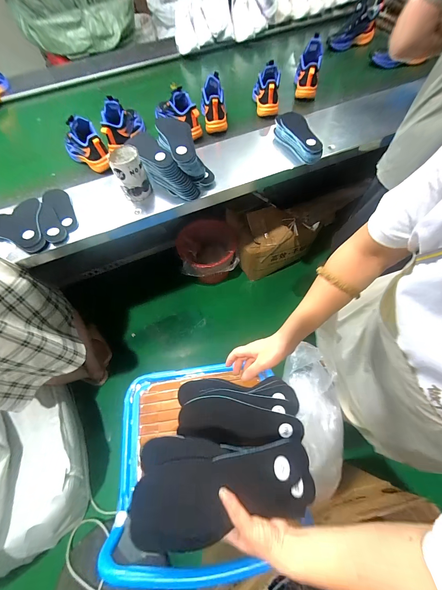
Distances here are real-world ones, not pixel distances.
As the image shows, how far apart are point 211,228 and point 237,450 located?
3.402 ft

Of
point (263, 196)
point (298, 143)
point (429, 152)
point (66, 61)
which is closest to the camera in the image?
point (429, 152)

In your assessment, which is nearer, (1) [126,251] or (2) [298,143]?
(2) [298,143]

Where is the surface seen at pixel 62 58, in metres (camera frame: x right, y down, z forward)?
(-1.168, -1.739, 1.755)

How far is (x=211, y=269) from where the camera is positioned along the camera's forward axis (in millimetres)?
1142

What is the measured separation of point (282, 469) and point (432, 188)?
0.414m

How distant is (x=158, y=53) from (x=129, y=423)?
187.3cm

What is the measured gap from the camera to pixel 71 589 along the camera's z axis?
2.610 feet

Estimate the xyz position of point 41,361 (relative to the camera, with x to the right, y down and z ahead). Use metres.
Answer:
(-0.513, 0.191, 0.681)

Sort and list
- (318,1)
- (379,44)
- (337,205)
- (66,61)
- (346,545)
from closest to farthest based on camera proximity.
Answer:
(346,545) → (337,205) → (379,44) → (318,1) → (66,61)

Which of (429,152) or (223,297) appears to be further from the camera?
(223,297)

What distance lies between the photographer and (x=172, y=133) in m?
0.736

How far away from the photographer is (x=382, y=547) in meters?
0.271

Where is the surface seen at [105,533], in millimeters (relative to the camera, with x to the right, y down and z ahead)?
(-426, 880, 879)

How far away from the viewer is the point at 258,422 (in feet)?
1.634

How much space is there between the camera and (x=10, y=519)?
72.4 cm

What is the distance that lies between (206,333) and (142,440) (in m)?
0.694

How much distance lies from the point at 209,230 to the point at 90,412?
1029 millimetres

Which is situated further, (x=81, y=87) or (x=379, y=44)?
(x=379, y=44)

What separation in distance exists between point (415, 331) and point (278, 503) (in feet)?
1.045

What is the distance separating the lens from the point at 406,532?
0.271m

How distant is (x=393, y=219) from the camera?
0.271 metres

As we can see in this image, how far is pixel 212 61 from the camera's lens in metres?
1.421
